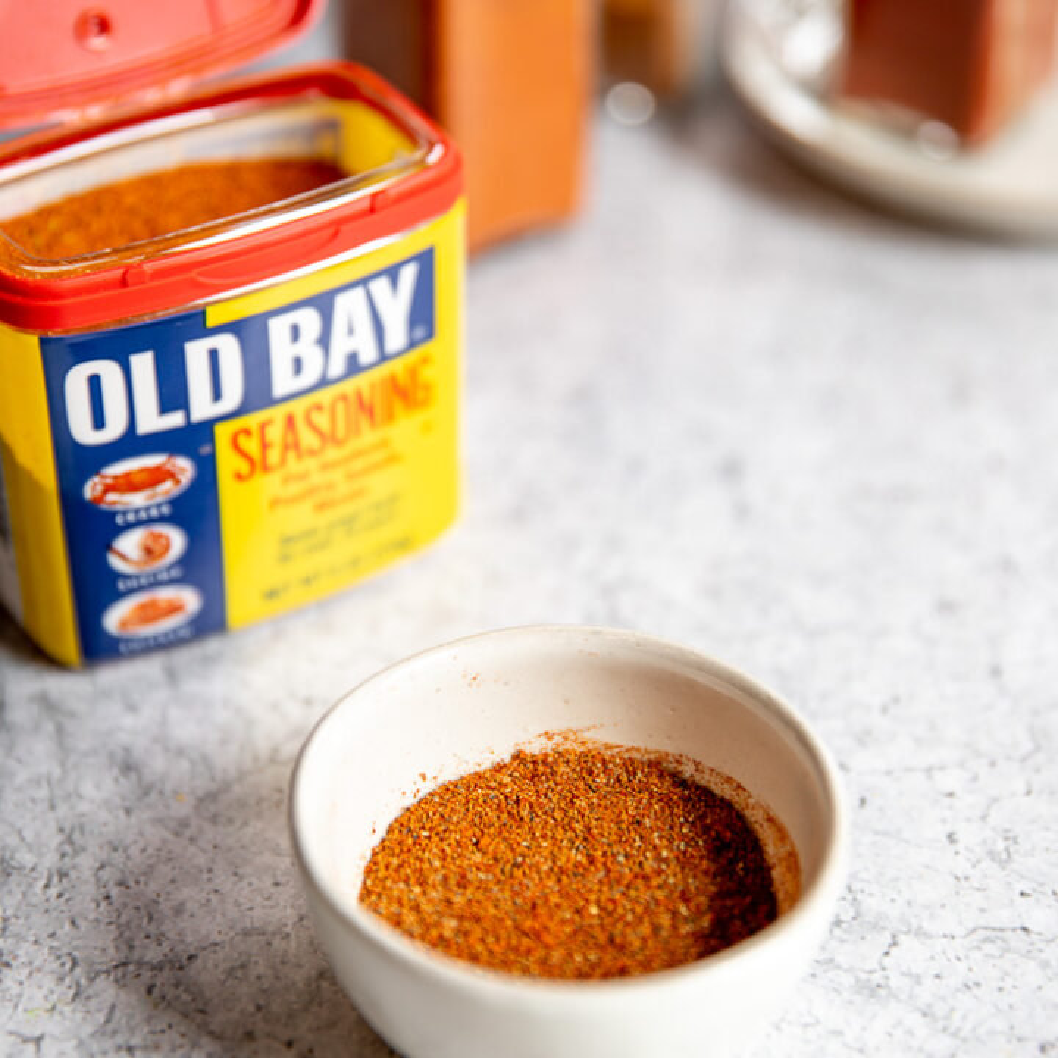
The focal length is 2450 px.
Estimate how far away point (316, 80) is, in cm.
60.6
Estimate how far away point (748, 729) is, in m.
0.515
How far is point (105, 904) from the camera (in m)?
0.531
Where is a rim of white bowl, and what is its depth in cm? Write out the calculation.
Location: (584, 986)
Edges: (297, 863), (844, 805)
Size in the image = √((844 − 297)² + (863 − 805)²) = 550 px
Actual size ≈ 10.4 cm
Distance = focal length × actual size / size in the image = 2450 × 10.4 / 550 = 46.3 cm
